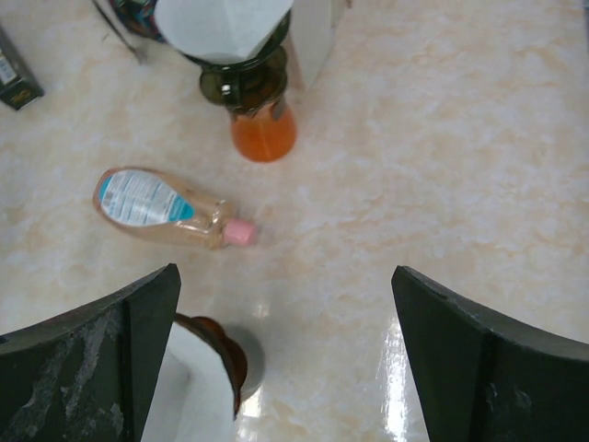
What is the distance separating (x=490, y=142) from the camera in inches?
18.84

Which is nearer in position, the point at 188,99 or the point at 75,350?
the point at 75,350

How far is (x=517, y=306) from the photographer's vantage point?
423 mm

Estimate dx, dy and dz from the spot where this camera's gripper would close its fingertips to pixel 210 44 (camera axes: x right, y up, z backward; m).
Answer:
(-0.062, 0.159, -0.129)

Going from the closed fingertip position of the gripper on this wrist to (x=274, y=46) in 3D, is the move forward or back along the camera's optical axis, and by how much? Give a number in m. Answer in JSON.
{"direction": "forward", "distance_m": 0.145}

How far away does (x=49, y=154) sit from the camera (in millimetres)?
515

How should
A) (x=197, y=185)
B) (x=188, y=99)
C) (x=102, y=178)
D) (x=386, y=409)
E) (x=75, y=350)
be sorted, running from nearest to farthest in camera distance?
1. (x=75, y=350)
2. (x=386, y=409)
3. (x=102, y=178)
4. (x=197, y=185)
5. (x=188, y=99)

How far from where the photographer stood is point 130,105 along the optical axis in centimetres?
52.8

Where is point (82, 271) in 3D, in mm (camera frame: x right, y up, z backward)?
(-277, -62, -468)

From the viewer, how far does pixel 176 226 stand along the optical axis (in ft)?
1.40

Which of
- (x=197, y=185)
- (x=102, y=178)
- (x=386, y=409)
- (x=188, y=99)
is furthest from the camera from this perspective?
(x=188, y=99)

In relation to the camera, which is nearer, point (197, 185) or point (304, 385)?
point (304, 385)

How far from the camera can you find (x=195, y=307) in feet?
1.47

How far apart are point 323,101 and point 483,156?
0.23m

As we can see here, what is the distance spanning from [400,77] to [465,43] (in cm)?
11.2

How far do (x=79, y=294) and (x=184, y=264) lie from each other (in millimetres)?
141

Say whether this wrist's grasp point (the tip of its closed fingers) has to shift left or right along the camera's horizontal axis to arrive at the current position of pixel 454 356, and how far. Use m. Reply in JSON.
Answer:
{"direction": "right", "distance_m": 0.046}

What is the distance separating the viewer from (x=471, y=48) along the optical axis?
1.698 ft

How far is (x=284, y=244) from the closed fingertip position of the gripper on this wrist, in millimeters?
311

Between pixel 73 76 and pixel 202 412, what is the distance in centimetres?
54.1

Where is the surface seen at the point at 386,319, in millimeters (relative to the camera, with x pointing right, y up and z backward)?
(109, -113, -429)

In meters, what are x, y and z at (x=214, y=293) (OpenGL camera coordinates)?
(-0.099, -0.086, -0.450)

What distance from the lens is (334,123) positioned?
500 millimetres

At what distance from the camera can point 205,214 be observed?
424mm

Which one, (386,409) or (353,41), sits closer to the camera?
(386,409)

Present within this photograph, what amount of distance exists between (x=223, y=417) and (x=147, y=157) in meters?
0.39

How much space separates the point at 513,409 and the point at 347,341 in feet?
1.22
